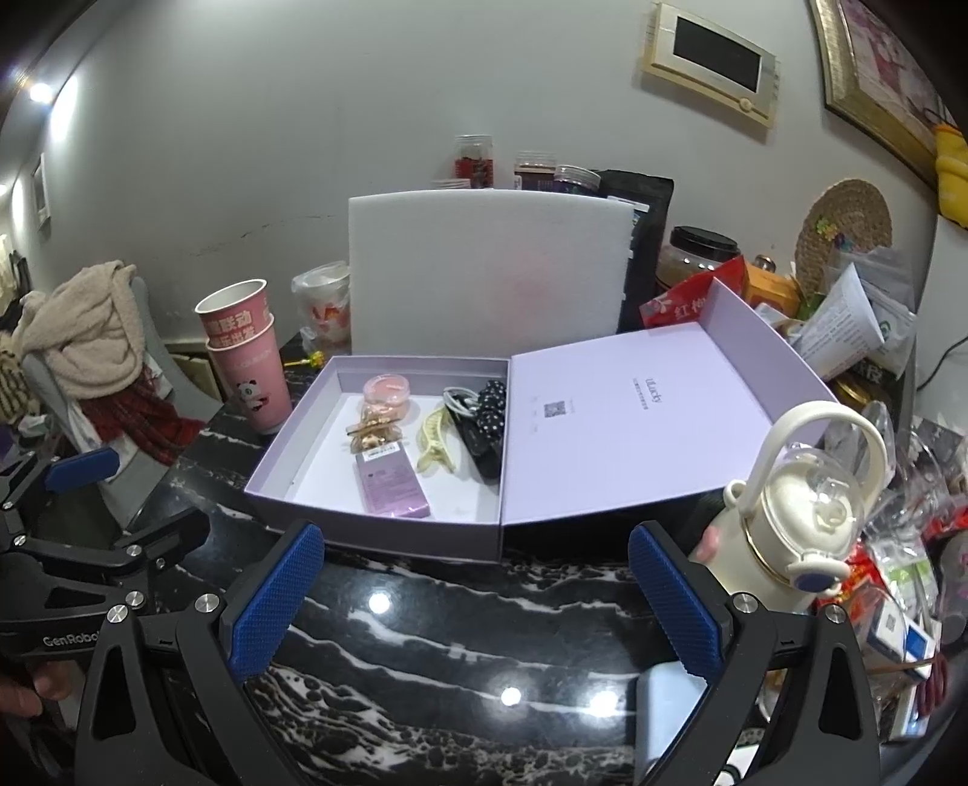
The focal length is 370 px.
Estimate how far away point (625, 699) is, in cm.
18.9
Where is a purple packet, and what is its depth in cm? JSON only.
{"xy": [388, 479], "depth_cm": 33.6}
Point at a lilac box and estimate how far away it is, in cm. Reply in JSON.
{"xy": [663, 413], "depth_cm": 27.3}
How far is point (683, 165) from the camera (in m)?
0.426
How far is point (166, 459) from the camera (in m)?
0.722
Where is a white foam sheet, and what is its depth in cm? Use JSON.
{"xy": [461, 274], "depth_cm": 40.3}
